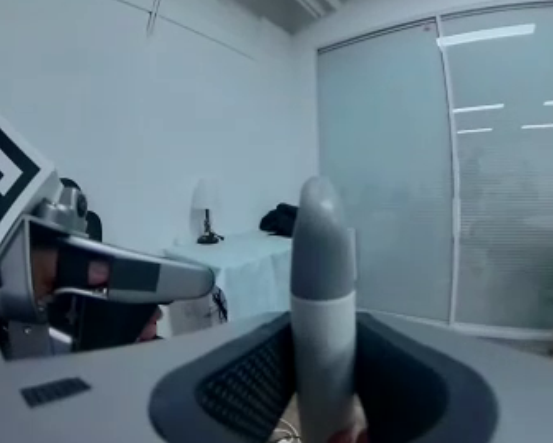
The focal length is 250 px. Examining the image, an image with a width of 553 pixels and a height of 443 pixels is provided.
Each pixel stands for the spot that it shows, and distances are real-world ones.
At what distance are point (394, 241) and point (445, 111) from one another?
1.007 m

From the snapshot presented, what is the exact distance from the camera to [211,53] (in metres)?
1.502

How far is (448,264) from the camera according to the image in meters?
1.440

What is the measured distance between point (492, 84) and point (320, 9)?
1.603 meters

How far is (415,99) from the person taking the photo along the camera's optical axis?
143.0cm

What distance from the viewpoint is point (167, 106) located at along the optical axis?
1.359 meters

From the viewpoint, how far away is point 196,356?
7.5cm

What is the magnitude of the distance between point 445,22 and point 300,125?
145.4 cm

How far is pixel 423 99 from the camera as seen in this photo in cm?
139.0

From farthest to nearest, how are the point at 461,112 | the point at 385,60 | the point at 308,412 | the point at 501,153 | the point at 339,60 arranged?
the point at 339,60
the point at 385,60
the point at 461,112
the point at 501,153
the point at 308,412

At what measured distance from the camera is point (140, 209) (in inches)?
52.12

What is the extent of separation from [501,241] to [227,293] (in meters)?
1.611

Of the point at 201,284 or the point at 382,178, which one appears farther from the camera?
the point at 382,178

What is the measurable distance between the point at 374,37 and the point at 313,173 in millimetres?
1257

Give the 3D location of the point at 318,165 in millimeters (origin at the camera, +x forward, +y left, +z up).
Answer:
(2045, -349, 474)

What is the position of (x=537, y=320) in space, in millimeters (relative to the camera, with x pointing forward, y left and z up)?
(1044, -1649, -732)

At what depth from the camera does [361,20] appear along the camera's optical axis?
1.590 m

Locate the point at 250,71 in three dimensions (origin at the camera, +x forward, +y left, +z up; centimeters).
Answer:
(174.6, 23.8, 115.1)

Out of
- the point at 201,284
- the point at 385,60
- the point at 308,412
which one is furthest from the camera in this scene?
the point at 385,60

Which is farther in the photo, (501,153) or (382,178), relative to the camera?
(382,178)

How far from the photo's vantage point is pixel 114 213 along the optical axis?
1.227 metres

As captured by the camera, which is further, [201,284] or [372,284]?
[372,284]

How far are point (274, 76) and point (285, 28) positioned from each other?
0.599 meters
